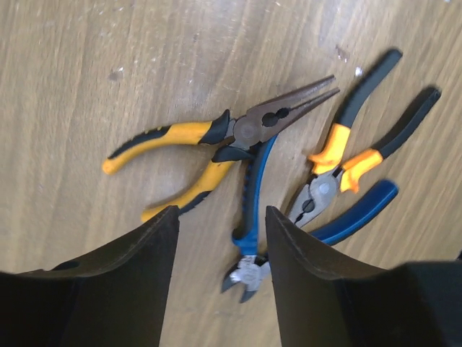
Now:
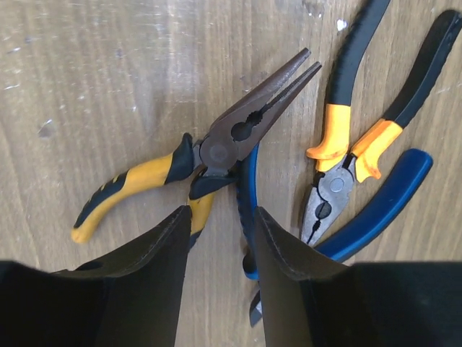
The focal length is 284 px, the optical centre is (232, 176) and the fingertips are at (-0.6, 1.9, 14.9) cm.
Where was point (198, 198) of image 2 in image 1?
[219, 162]
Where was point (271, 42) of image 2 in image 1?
[306, 67]
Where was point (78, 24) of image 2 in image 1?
[173, 7]
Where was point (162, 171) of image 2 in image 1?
[200, 132]
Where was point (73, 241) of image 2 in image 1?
[101, 170]
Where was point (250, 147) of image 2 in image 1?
[271, 134]
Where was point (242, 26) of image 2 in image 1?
[290, 49]
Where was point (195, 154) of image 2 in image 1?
[230, 127]
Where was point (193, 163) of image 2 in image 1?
[226, 134]
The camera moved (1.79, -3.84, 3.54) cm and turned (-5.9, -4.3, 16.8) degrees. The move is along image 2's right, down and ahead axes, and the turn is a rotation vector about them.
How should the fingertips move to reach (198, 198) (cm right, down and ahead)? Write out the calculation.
In image 1: (219, 162)
Lens distortion: small
Without the rotation = (219, 162) rotated by (5.9, 4.3, -16.8) degrees = (232, 134)
Shift in y = 134 − 198 = -64 px
Pixels from centre = 134 − 176 = -42 px
Depth = (focal length × move down − pixels from centre × move ahead) ÷ shift = (284 × (-3.84) − (-42) × 3.54) ÷ (-64) = (-1090.56 − (-148.68)) ÷ (-64) = -941.88 ÷ (-64) = 14.7 cm
Right of the camera = (x − centre x) × depth ÷ focal length = (198 − 232) × 14.7 ÷ 284 = -1.8 cm
Down from the camera = (y − centre y) × depth ÷ focal length = (198 − 176) × 14.7 ÷ 284 = 1.1 cm
Offset = (right, down, depth) − fingertips = (-1.8, 1.1, 14.7) − (-0.6, 1.9, 14.9) = (-1.2, -0.8, -0.2) cm
Between the fingers? yes
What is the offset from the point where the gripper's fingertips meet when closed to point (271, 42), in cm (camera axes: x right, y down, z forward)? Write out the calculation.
In image 1: (306, 67)
Lens distortion: small
Without the rotation = (306, 67) rotated by (5.9, 4.3, -16.8) degrees = (291, 8)
Shift in y = 8 − 42 = -34 px
Pixels from centre = 8 − 176 = -168 px
Depth = (focal length × move down − pixels from centre × move ahead) ÷ shift = (284 × (-3.84) − (-168) × 3.54) ÷ (-34) = (-1090.56 − (-594.72)) ÷ (-34) = -495.84 ÷ (-34) = 14.6 cm
Right of the camera = (x − centre x) × depth ÷ focal length = (271 − 232) × 14.6 ÷ 284 = 2.0 cm
Down from the camera = (y − centre y) × depth ÷ focal length = (42 − 176) × 14.6 ÷ 284 = -6.9 cm
Offset = (right, down, depth) − fingertips = (2.0, -6.9, 14.6) − (-0.6, 1.9, 14.9) = (2.6, -8.8, -0.3) cm
Between the fingers? no
